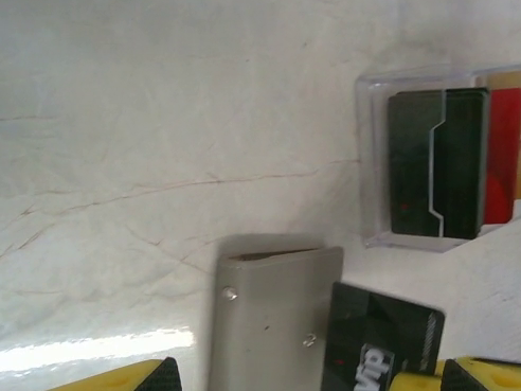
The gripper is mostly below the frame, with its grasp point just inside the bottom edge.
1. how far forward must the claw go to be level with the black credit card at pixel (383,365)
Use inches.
About 3.1 inches along the axis.
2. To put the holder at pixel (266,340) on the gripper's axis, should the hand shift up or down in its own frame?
For pointing at the holder at pixel (266,340), the required vertical shift in the tool frame is down.
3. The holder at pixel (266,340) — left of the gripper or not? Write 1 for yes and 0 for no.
1
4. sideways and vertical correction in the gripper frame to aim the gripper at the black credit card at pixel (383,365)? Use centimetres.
The gripper should go 3.5 centimetres to the right and 7.2 centimetres down.
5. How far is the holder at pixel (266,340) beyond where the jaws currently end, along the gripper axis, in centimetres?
The holder at pixel (266,340): 9.6 centimetres.
